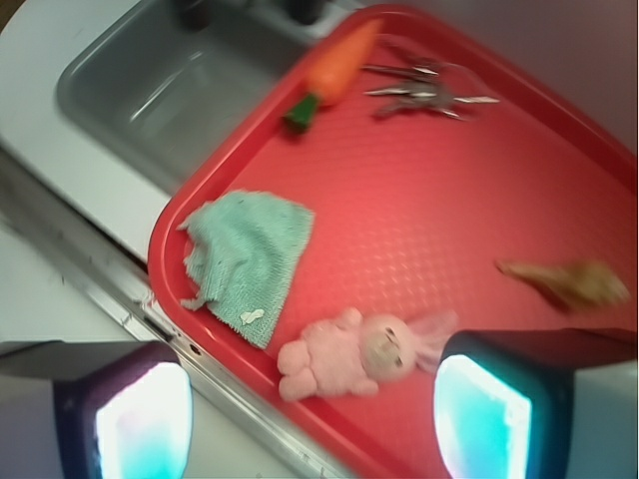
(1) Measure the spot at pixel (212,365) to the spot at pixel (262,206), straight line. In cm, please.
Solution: ~10.6 cm
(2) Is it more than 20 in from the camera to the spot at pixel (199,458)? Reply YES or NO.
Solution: NO
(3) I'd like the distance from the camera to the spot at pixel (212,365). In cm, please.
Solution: ~20.0 cm
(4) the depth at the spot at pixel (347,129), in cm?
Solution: ~24.4 cm
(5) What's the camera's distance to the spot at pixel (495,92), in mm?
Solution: ~258 mm
